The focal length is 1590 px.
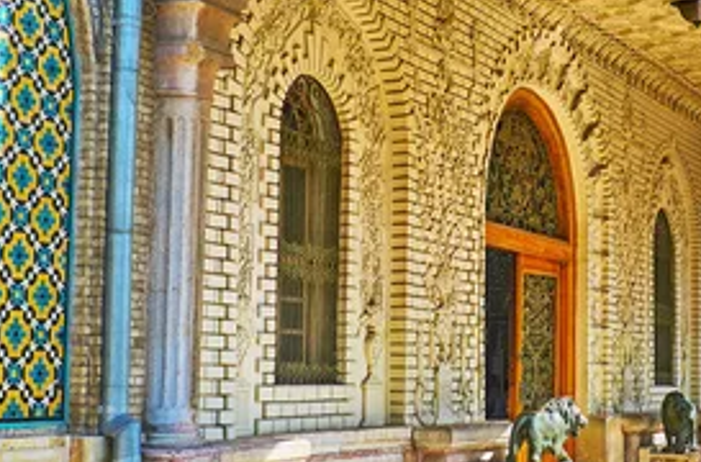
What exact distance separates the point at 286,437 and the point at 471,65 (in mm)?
4084

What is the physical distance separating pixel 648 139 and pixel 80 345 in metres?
9.87

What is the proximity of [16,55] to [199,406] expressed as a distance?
239 centimetres

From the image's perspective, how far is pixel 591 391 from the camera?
593 inches

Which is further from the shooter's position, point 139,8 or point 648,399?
point 648,399

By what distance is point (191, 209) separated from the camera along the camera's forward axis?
8.55 meters

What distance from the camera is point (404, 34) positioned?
11511 mm

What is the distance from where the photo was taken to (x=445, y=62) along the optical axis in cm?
1205

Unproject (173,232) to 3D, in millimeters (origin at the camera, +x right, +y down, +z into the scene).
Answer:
(-921, 5, 8473)

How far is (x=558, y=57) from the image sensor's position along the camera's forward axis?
14.3m

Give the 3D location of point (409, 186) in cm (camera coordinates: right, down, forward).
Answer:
(42, -32, 1146)

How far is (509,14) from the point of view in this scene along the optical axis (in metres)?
13.3

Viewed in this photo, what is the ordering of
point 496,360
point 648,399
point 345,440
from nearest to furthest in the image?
point 345,440 → point 496,360 → point 648,399

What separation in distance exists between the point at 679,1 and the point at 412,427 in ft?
15.8

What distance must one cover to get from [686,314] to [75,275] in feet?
38.1

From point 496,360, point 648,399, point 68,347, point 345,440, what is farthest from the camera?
point 648,399

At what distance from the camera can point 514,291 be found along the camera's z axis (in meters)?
13.9

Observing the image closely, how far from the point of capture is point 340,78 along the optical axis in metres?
10.9

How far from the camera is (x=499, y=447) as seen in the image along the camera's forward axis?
12099 mm

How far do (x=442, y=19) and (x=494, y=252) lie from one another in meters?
2.36

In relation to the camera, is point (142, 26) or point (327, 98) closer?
point (142, 26)

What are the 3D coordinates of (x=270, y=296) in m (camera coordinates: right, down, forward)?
(-0.49, 0.40, 9.98)
